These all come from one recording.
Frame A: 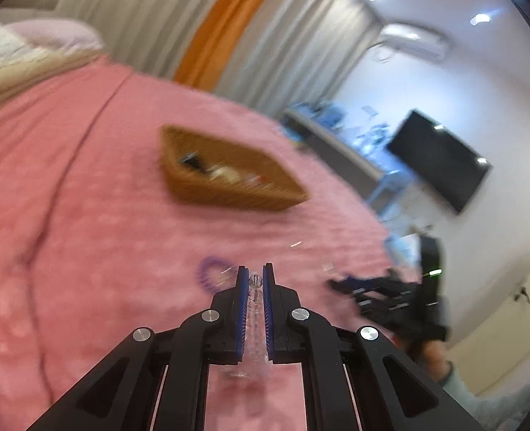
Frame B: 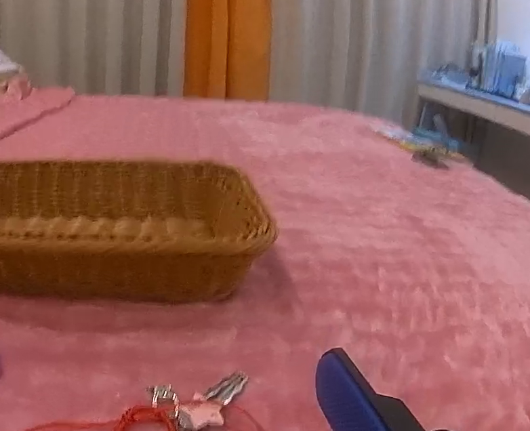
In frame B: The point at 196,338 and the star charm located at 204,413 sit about 0.07 meters from each other.
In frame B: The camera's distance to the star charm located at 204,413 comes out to 0.19 meters.
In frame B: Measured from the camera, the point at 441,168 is 0.87 meters away.
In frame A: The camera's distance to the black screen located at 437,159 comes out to 1.45 meters.
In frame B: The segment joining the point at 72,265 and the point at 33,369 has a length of 0.08 meters.
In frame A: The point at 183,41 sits 1.34 meters from the camera.
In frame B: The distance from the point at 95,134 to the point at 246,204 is 0.57 meters.
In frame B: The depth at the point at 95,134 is 0.78 meters.
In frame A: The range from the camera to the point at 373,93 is 1.99 meters.
